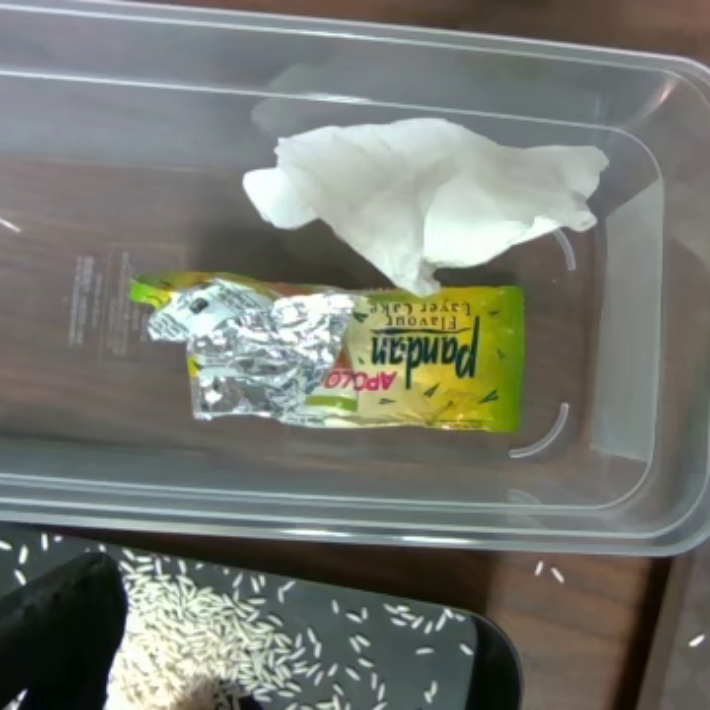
Give the distance from the end effector fingertips to the white tissue. I need it in millimeters. Answer in JSON. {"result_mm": 140}
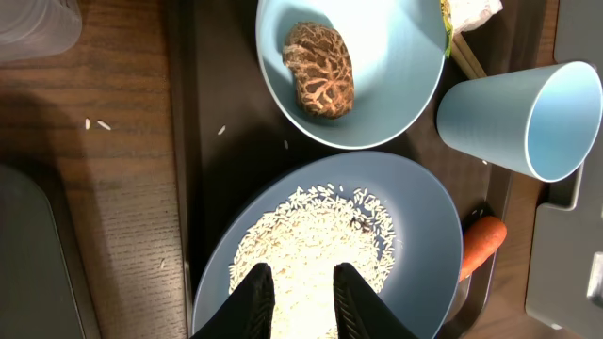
Give the distance from the end effector fingertips to the light-blue cup at (x=520, y=117). I need it in millimeters. Answer in JSON. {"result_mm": 170}
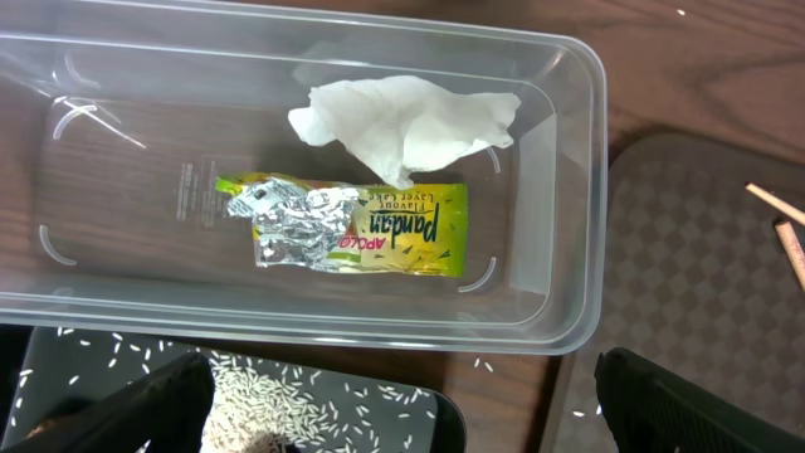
Give the distance from the end effector fingertips to the white tissue. I need it in millimeters. Answer in JSON. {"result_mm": 140}
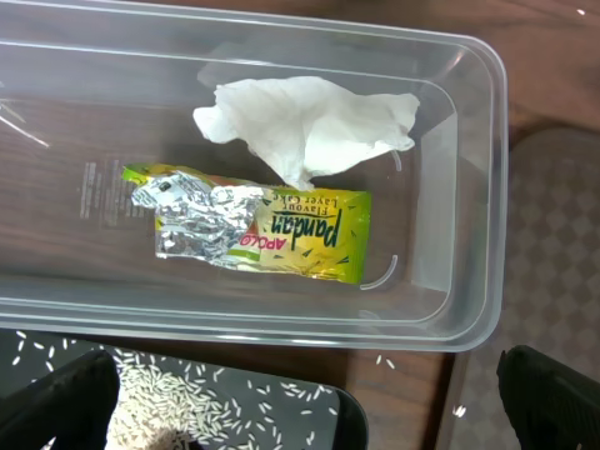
Give the distance from the end effector fingertips to the green-yellow foil wrapper. I need it in millimeters. Answer in JSON. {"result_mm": 148}
